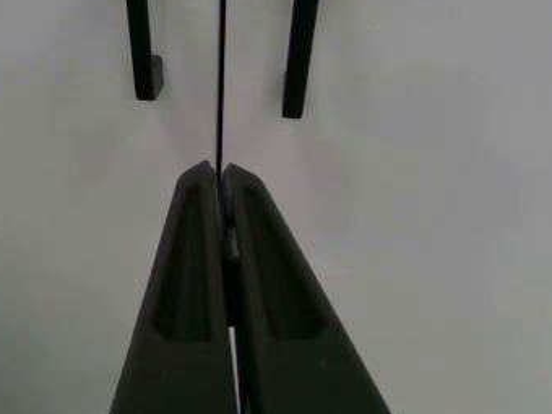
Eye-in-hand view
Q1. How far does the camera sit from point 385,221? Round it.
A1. Approx. 36 centimeters.

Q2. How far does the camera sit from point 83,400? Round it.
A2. Approx. 55 centimeters.

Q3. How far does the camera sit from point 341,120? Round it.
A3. Approx. 31 centimeters.

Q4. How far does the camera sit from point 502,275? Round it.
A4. Approx. 39 centimeters.

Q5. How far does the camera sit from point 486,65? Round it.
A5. Approx. 29 centimeters.

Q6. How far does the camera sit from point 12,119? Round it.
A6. Approx. 31 centimeters.

